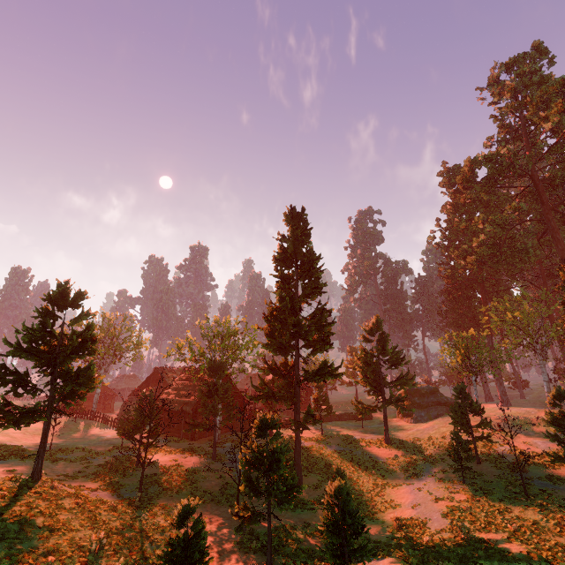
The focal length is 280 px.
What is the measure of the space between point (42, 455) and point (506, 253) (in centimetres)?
5585

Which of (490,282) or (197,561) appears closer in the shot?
(197,561)

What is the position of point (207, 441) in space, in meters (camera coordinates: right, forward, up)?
(-8.35, 31.62, -17.84)

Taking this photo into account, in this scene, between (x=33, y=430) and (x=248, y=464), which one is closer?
(x=248, y=464)

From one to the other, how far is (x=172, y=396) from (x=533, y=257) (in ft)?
185

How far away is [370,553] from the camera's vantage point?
9.01 metres

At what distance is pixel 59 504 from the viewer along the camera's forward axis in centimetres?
1401

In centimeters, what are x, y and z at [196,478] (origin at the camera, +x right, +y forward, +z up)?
(-659, 2164, -1498)

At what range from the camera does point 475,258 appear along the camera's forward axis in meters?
41.1

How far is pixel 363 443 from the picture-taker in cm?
3164

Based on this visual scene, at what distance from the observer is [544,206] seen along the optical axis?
128ft

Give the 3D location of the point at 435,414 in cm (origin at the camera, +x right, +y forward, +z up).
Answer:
(2040, 3762, -1758)

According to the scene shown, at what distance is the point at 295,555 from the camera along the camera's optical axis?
531 inches

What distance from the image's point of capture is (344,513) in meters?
9.24

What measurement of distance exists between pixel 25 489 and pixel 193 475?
10.7m

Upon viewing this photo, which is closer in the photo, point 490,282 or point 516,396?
point 490,282

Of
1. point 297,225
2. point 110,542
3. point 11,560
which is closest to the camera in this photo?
point 11,560

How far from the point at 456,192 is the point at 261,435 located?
178 ft

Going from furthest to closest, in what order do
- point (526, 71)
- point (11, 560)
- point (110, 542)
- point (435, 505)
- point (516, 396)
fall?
point (516, 396), point (526, 71), point (435, 505), point (110, 542), point (11, 560)

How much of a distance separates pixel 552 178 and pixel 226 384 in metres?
53.3

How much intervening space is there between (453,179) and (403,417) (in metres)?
42.2

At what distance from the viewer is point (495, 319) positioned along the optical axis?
40.8 meters

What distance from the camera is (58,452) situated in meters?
27.2
